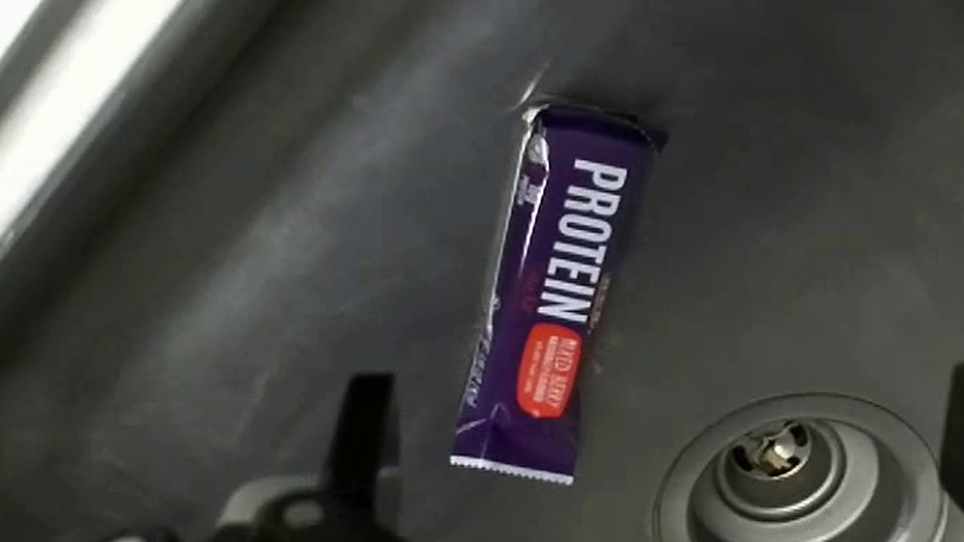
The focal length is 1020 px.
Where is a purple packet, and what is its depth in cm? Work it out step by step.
Location: (591, 151)
Endpoints: (492, 280), (603, 305)
Size in the image = √((603 − 492)² + (305 − 280)²) = 114 px
Physical size ≈ 3.9 cm
Distance = focal length × physical size / size in the image = 1020 × 3.9 / 114 = 34.9 cm
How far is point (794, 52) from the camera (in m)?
0.329
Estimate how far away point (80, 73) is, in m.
0.208
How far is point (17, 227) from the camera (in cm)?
22.6
